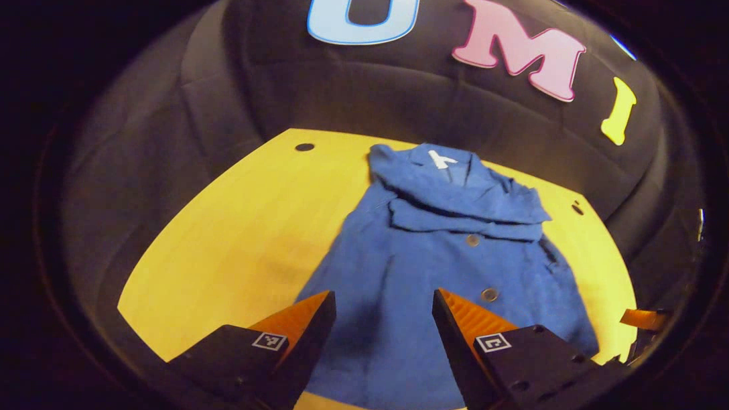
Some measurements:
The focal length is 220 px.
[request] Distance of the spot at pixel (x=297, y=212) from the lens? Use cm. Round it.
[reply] About 34 centimetres.
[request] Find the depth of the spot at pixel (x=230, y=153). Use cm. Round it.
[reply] About 67 centimetres.
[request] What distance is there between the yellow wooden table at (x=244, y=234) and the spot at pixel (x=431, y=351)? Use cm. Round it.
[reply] About 32 centimetres.
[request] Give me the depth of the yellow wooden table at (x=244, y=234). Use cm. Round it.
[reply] About 30 centimetres.
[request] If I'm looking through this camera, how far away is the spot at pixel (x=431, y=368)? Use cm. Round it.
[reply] About 15 centimetres.
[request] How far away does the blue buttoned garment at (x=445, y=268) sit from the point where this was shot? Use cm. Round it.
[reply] About 26 centimetres.
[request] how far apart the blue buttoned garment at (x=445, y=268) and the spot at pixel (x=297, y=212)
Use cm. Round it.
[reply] About 25 centimetres.
